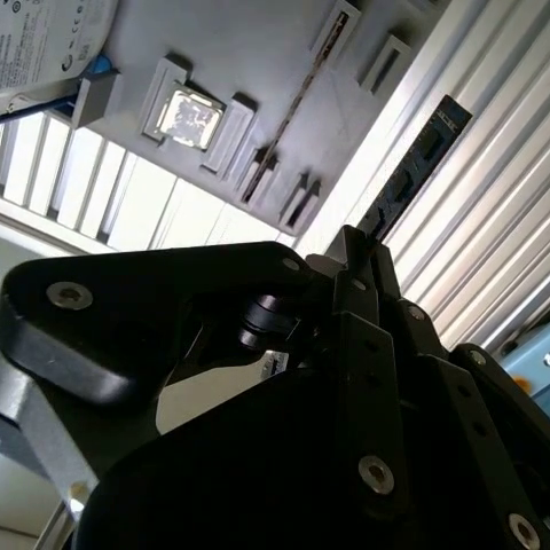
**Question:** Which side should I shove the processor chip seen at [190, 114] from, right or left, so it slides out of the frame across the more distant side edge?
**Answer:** left

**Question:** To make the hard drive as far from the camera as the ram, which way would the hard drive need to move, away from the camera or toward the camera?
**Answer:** toward the camera

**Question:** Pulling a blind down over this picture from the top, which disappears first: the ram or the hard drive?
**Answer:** the hard drive

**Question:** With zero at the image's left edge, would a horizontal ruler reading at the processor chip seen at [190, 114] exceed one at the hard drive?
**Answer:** yes

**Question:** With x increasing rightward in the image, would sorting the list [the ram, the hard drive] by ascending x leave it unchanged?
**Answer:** no

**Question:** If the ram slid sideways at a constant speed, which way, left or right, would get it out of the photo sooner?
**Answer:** right

